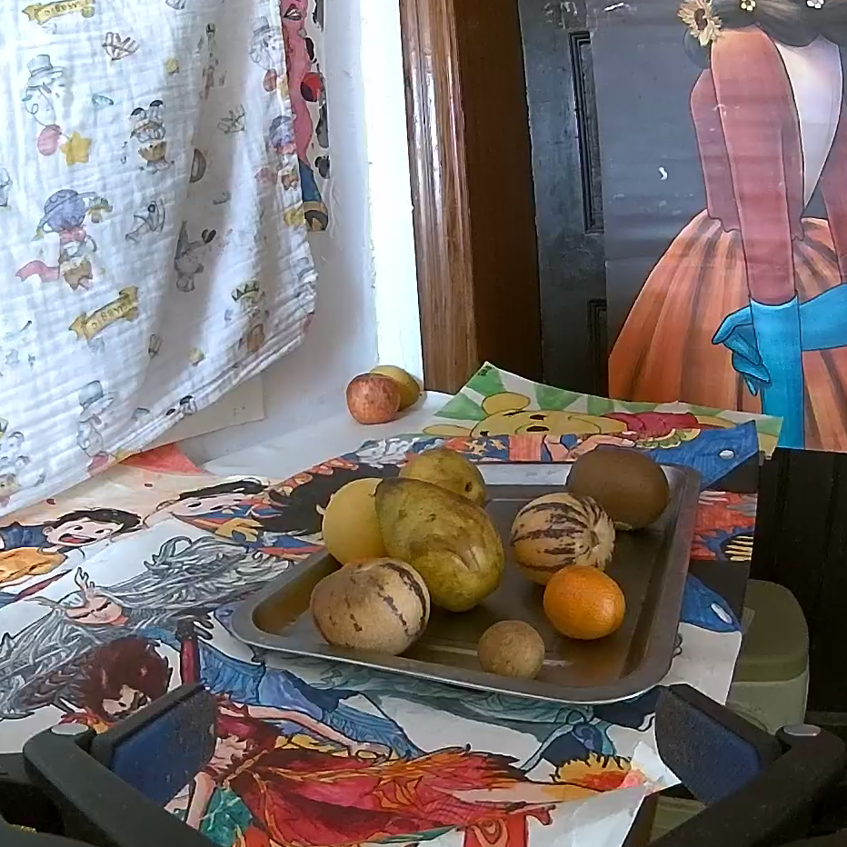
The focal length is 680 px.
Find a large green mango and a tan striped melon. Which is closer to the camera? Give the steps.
Large green mango: pixel (443, 554), depth: about 31.4 cm
Tan striped melon: pixel (370, 605), depth: about 28.0 cm
Compare the depths: 28.0 < 31.4
Closer to the camera: tan striped melon
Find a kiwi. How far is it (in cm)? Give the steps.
Pixel: (620, 475)
Edges: (582, 455), (662, 514)
Size in pixels = sqrt((662 - 582)^2 + (514 - 455)^2) = 99 px
Actual size: about 6.1 cm
Depth = focal length * actual size / size in pixels = 680 * 6.1 / 99 = 41.9 cm
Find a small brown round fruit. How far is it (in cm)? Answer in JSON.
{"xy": [511, 648], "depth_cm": 26.5}
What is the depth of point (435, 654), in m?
0.302
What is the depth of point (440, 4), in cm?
67.4
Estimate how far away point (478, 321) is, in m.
0.830
